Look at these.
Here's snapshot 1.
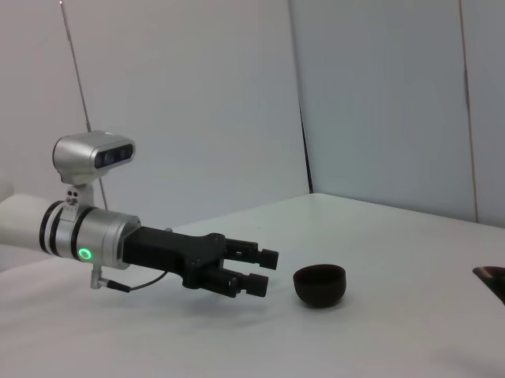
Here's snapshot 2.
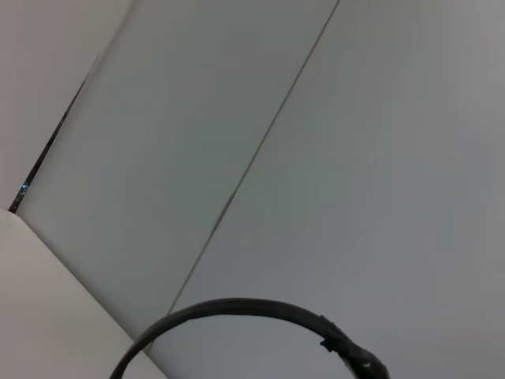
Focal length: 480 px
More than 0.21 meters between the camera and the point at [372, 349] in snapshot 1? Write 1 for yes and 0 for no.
1
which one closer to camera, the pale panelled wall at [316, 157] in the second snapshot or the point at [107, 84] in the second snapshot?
The pale panelled wall at [316, 157] in the second snapshot is the nearer one.
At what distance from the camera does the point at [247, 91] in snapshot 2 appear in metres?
I'd estimate 0.575 meters.
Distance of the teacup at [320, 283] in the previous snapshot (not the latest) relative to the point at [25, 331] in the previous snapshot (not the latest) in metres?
The distance is about 0.313 meters.
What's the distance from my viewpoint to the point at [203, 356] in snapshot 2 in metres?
About 0.501 meters from the camera.
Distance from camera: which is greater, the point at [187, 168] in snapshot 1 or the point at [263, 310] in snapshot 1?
The point at [187, 168] in snapshot 1 is the farther one.
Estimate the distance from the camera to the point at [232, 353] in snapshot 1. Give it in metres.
0.399 meters or so.
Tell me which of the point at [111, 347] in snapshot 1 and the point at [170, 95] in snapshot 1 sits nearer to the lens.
The point at [111, 347] in snapshot 1 is nearer.
